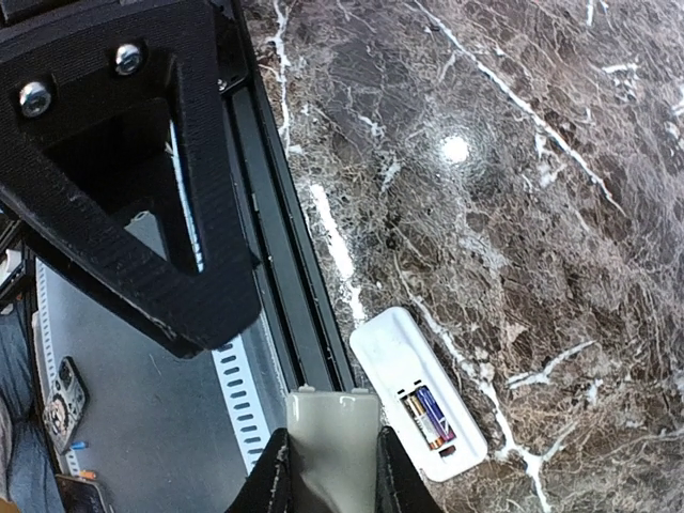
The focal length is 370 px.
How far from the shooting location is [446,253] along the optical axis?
0.858 feet

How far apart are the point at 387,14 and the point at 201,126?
333mm

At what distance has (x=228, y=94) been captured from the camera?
362 mm

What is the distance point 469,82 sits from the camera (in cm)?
27.1

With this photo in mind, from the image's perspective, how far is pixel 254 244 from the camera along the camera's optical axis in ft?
1.059

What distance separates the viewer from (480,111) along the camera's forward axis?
26.5cm

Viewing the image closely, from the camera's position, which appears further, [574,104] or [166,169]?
[574,104]

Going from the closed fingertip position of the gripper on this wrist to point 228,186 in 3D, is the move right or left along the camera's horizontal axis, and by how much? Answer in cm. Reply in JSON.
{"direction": "left", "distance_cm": 2.3}

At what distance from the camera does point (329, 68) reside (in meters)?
0.324

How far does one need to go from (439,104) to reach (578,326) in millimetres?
206

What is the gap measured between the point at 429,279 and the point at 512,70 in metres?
0.194

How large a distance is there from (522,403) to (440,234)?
140 mm

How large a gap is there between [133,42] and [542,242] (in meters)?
0.264

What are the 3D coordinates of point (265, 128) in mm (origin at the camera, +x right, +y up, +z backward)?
(-65, 125, -338)

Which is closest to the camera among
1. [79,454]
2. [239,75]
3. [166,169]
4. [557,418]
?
[166,169]

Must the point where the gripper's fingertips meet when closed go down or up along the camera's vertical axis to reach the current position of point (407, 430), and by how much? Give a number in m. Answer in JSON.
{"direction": "down", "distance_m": 0.070}

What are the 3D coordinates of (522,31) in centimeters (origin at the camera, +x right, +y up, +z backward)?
(17.3, 20.5, -25.8)

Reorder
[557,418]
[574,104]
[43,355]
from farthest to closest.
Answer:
[43,355] > [574,104] > [557,418]

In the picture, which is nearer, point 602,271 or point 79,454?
point 602,271

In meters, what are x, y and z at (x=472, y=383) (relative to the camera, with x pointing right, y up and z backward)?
(0.102, -0.091, -0.240)

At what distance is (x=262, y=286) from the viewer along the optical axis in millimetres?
312

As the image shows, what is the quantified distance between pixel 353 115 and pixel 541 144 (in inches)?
6.35

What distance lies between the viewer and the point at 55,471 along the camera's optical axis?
41.8 centimetres

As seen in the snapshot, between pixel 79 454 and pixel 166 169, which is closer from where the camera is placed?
pixel 166 169

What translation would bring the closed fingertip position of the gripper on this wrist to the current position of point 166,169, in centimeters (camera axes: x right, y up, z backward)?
(-6.4, 8.6, -3.5)

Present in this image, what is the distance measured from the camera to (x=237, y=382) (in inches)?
12.08

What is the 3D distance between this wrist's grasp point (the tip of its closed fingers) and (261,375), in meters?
0.220
